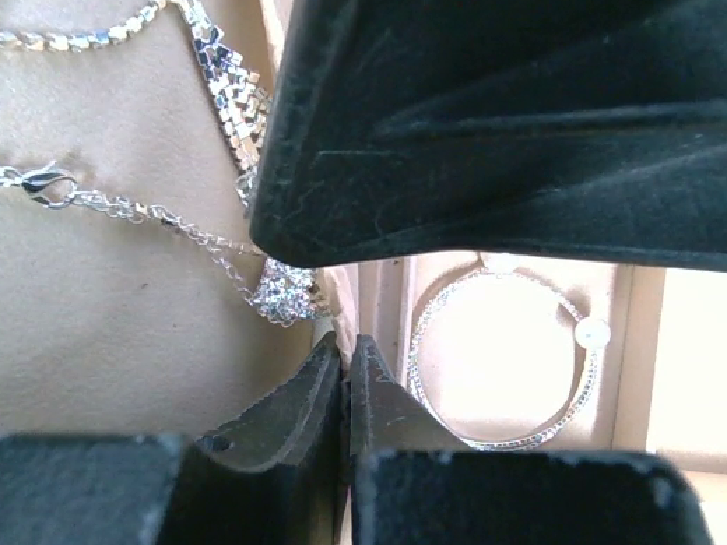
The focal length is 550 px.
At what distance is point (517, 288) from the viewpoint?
20.6cm

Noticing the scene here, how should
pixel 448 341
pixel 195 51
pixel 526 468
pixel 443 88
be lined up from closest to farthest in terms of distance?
pixel 526 468 < pixel 443 88 < pixel 195 51 < pixel 448 341

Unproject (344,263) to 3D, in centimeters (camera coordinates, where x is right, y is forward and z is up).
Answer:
(-0.3, 8.7, 0.1)

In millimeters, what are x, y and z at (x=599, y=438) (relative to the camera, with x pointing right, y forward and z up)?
(87, 198, -61)

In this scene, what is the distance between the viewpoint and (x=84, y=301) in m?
0.088

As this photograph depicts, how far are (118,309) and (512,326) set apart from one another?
0.148 m

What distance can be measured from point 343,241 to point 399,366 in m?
0.130

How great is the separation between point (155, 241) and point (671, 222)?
83 mm

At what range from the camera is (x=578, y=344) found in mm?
202

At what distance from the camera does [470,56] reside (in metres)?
0.050

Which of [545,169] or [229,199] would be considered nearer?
[545,169]

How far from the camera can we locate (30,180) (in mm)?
78

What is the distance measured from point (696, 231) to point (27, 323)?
89mm

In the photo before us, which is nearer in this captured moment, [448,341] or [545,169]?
[545,169]

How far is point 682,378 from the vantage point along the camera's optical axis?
0.195 m

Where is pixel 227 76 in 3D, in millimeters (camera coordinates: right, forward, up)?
(-28, 112, 40)

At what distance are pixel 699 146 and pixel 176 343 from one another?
92 mm

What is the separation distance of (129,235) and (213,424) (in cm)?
4.7

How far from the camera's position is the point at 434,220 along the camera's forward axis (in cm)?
7.5

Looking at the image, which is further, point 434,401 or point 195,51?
point 434,401

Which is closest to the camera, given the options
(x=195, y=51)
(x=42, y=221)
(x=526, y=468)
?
(x=526, y=468)

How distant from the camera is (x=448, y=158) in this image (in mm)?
63

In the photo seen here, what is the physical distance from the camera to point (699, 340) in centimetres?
19.5
